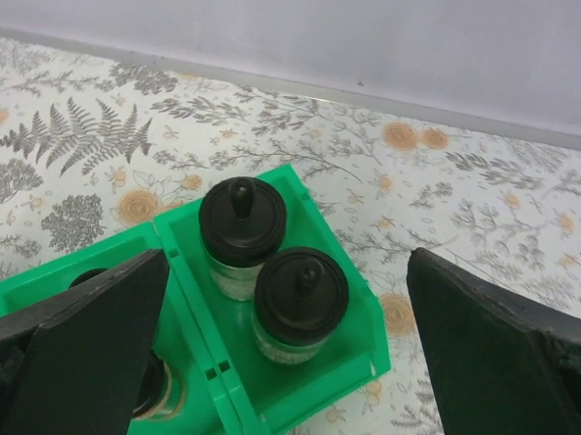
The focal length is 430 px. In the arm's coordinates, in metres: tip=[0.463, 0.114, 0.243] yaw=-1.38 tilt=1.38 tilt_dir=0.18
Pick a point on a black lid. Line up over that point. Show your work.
Black lid: pixel (302, 292)
Spot straight below the gripper: (273, 337)
Gap right in the image ≈ 0.017 m
Gap up in the image ≈ 0.023 m
Image right, in the arm's axes = (cos(yaw), sin(yaw)) = (cos(-1.38), sin(-1.38)) = (0.190, -0.982)
Image up, in the arm's axes = (-sin(yaw), cos(yaw)) = (0.982, 0.190)
Move = gap right · image right + gap up · image up = 0.017 · (0.190, -0.982) + 0.023 · (0.982, 0.190) = (0.026, -0.012) m
Target = tip + move = (0.463, 0.114) + (0.026, -0.012) = (0.489, 0.102) m
Distance to move = √(0.026² + (-0.012)²) = 0.029 m
Lined up before the move (within 0.02 m)? 0.029 ≥ 0.02, so no
